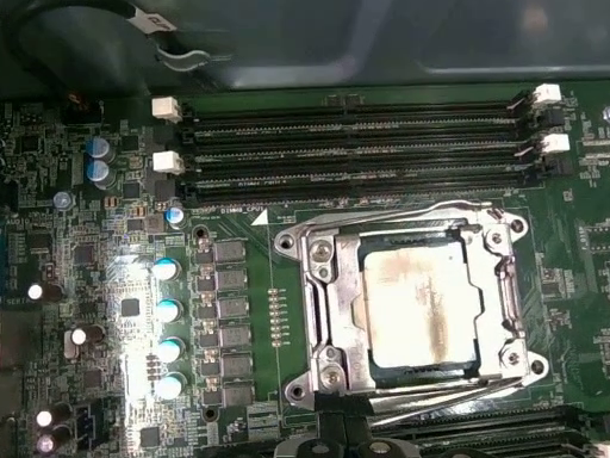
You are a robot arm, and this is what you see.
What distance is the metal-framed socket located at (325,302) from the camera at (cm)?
17.7 centimetres

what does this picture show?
it's a top-down view of a computer's insides, with a green circuit board and lots of electronic parts on it.

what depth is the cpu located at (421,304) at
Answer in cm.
17.7 centimetres

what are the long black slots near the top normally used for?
holding memory modules

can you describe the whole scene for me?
a green motherboard sits inside a grey case, with a processor clamped in a metal frame right of the middle. long black memory slots run above it, with more at the bottom right, and small capacitors and chips cover the left side. dark gripper parts poke in at the bottom edge.

